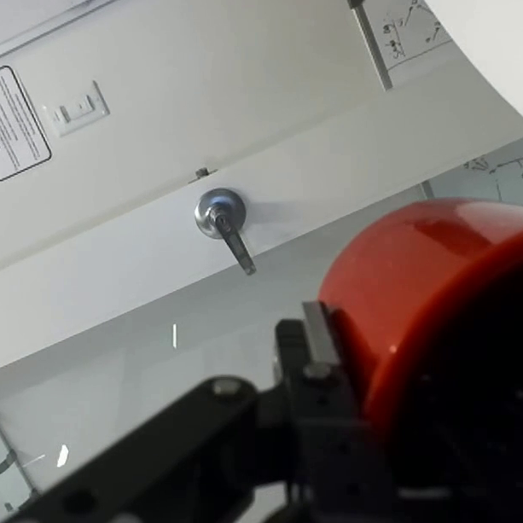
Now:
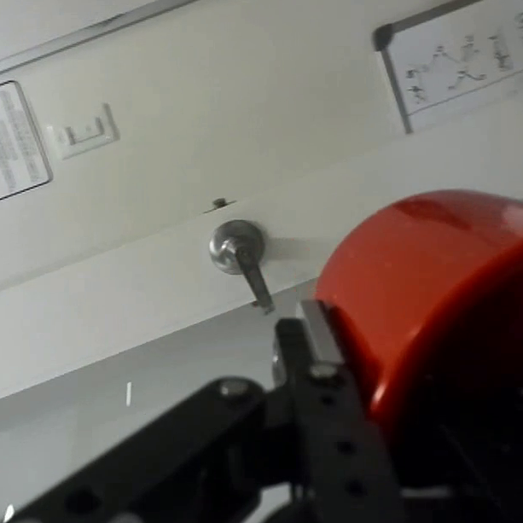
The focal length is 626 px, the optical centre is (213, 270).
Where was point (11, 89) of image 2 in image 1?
[6, 74]
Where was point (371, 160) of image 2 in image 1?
[343, 122]
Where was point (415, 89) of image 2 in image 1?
[393, 43]
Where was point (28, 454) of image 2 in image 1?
[54, 404]
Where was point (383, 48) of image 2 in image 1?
[358, 5]
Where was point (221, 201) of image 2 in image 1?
[203, 171]
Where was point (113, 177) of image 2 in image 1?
[108, 150]
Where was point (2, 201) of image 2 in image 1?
[8, 180]
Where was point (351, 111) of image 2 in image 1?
[330, 70]
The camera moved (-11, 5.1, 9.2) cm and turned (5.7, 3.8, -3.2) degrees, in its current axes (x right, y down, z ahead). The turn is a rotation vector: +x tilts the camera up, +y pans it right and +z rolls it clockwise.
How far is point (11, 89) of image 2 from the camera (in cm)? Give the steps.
Same point in image 1: (6, 74)
Lens distortion: small
Without the rotation = (6, 74) rotated by (-5.7, -3.8, 3.2) degrees = (-25, 125)
Shift in x = -25 - 11 = -36 px
Pixels from centre = -25 - 213 = -238 px
Depth = (focal length * move right - pixels from centre * move ahead) / shift = (626 * (-11) - (-238) * 9.2) / (-36) = (-6886 - (-2189.6)) / (-36) = -4696.4 / (-36) = 130.5 cm
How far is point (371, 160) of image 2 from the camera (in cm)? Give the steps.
Same point in image 1: (343, 122)
Lens distortion: small
Without the rotation = (343, 122) rotated by (-5.7, -3.8, 3.2) degrees = (304, 194)
Shift in x = 304 - 371 = -67 px
Pixels from centre = 304 - 213 = 91 px
Depth = (focal length * move right - pixels from centre * move ahead) / shift = (626 * (-11) - 91 * 9.2) / (-67) = (-6886 - 837.2) / (-67) = -7723.2 / (-67) = 115.3 cm
